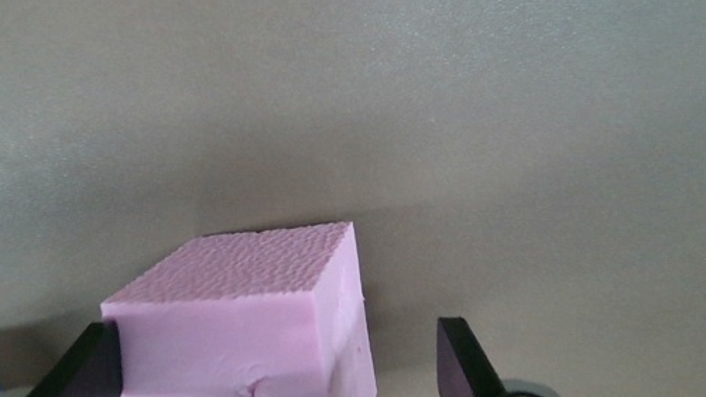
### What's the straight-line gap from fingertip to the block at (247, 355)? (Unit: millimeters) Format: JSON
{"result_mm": 23}

